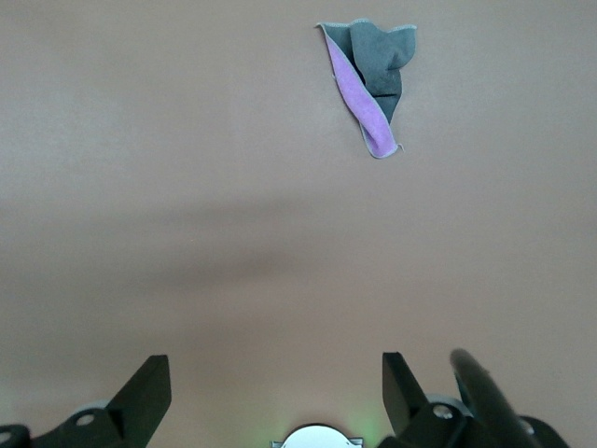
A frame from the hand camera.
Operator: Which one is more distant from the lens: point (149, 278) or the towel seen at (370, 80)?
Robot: point (149, 278)
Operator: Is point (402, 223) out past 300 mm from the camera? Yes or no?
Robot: Yes
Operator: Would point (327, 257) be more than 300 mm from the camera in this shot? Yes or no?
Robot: Yes
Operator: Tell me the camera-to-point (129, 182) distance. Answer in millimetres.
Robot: 618
